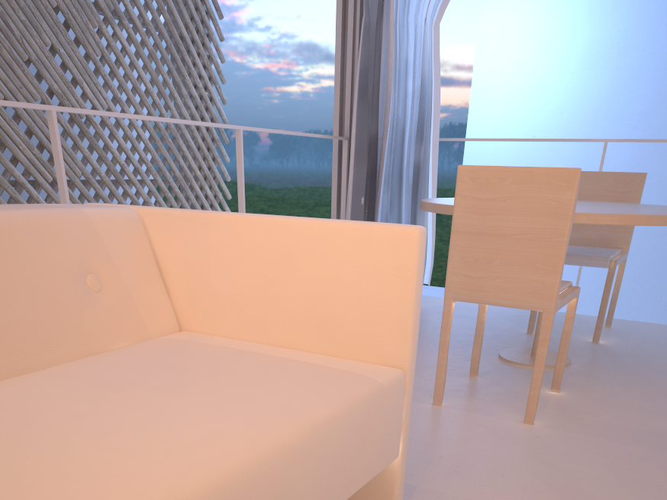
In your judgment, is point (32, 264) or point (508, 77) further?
point (508, 77)

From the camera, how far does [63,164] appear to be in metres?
1.33

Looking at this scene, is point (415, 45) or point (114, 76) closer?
point (415, 45)

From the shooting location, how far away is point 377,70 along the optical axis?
2.20m

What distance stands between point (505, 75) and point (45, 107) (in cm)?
757

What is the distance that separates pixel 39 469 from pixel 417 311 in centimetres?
43

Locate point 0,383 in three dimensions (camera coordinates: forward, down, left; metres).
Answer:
(0.59, 0.12, 0.32)

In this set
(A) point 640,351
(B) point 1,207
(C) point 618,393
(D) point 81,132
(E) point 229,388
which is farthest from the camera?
(D) point 81,132

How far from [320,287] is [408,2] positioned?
1.63 m

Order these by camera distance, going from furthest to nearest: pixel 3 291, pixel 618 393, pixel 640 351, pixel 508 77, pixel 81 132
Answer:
pixel 508 77, pixel 81 132, pixel 640 351, pixel 618 393, pixel 3 291

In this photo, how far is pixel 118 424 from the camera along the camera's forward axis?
1.58 ft

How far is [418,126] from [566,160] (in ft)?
20.7

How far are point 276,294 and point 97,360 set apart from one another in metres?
0.22

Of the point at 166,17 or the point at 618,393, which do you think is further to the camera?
the point at 166,17

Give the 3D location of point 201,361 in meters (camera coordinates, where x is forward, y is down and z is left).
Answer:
(0.67, 0.11, 0.14)

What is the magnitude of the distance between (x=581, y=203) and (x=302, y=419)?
1249 millimetres

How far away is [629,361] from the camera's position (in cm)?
154

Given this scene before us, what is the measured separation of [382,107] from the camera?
2.27 meters

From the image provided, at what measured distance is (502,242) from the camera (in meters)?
1.10

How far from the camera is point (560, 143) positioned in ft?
26.3

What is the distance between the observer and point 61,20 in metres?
4.86

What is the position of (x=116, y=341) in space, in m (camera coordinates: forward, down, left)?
(0.76, 0.10, 0.26)

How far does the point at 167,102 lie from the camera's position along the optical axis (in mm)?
4173
